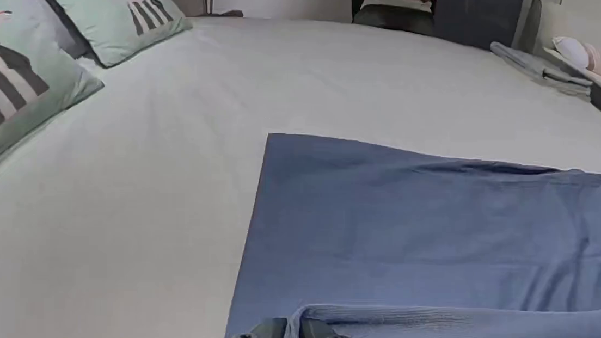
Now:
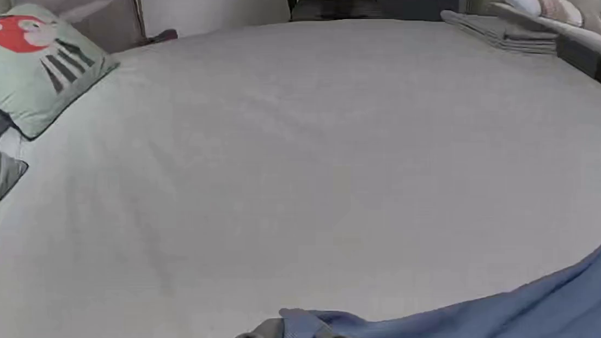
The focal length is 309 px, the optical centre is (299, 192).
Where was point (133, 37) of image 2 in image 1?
[200, 9]
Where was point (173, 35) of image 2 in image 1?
[239, 15]
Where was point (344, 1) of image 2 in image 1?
[404, 17]
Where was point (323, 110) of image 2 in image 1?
[372, 92]
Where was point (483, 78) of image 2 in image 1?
[514, 100]
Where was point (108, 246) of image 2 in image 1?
[180, 144]
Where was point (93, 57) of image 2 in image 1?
[173, 14]
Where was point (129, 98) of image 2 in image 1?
[203, 54]
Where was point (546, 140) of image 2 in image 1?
[557, 155]
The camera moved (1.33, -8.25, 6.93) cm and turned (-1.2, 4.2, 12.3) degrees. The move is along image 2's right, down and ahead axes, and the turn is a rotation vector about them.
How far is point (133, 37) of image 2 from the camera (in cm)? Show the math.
In image 1: (200, 9)
Lens distortion: too large to triangulate
Estimated depth ≈ 186.5 cm
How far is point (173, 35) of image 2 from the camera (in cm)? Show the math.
In image 1: (239, 15)
Lens distortion: too large to triangulate
Estimated depth ≈ 141.8 cm
